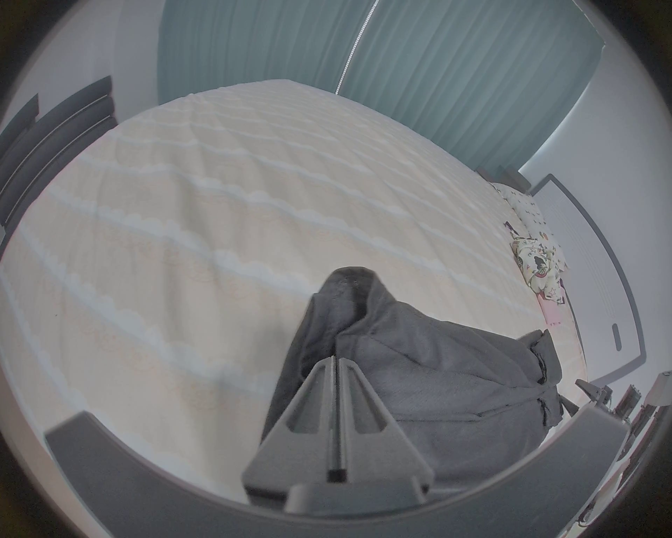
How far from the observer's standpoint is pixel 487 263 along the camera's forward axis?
0.294m

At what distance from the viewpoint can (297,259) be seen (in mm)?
157

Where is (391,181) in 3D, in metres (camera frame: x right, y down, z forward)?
(0.103, -0.159, 0.305)

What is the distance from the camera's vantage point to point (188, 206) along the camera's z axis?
5.43 inches

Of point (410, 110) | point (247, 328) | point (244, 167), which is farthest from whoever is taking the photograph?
point (410, 110)

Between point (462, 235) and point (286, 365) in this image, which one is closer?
point (286, 365)

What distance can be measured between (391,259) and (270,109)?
0.461 meters

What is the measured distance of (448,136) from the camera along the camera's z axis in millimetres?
1101

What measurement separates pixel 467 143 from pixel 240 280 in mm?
1851

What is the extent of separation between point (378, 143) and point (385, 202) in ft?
0.914

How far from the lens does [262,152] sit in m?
0.222

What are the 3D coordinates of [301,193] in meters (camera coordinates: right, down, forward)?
(-0.039, -0.087, 0.201)

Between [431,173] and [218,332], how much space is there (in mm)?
574

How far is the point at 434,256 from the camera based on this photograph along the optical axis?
23.2 centimetres

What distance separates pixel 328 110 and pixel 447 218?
50.4 cm

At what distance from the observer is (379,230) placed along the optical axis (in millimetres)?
217

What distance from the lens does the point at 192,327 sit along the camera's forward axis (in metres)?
0.098

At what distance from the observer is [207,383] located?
0.087 m

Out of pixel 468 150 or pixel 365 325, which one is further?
pixel 468 150

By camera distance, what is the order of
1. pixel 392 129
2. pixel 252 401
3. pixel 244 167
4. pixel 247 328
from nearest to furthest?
pixel 252 401, pixel 247 328, pixel 244 167, pixel 392 129

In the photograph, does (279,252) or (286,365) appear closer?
(286,365)

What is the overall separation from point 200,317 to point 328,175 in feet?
0.750

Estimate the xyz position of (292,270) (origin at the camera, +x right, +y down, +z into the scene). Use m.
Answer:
(-0.035, 0.002, 0.150)
